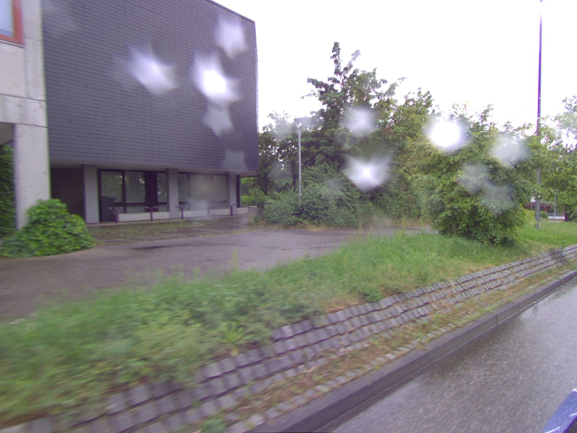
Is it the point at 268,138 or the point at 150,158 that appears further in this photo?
the point at 268,138

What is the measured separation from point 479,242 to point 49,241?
884 centimetres

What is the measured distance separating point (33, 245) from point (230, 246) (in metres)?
3.74

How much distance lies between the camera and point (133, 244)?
27.6 ft

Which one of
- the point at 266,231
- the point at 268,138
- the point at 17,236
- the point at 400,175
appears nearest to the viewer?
the point at 17,236

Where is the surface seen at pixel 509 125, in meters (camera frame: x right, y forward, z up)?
(5.49, 8.73, 2.18)

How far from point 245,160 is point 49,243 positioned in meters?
12.5

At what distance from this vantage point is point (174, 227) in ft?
42.3

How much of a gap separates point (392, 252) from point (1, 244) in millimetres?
7241

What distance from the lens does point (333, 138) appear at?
16.9 metres

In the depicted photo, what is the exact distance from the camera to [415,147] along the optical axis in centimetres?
975

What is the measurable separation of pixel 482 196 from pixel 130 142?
1269cm

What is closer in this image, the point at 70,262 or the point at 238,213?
the point at 70,262

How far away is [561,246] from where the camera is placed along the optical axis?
967cm

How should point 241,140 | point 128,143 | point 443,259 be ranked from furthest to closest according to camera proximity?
point 241,140
point 128,143
point 443,259

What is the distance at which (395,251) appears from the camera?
595 centimetres

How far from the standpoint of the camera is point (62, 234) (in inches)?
286

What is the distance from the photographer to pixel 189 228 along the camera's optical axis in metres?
12.8

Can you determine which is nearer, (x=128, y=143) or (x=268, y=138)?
(x=128, y=143)

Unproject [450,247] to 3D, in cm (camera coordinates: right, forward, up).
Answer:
(327, 713, -60)

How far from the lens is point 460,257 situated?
6.54 metres

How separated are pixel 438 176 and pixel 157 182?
15235 mm

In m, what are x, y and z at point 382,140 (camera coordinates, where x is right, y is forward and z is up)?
(4.14, 15.65, 3.21)
